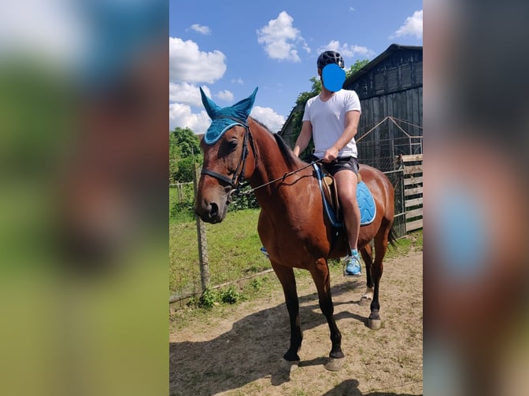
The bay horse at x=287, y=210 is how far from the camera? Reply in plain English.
It's 2.45 m away.
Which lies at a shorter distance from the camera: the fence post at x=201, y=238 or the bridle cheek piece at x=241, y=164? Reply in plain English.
The bridle cheek piece, it seems.
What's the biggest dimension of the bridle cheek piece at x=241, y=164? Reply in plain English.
Probably 0.49 m.
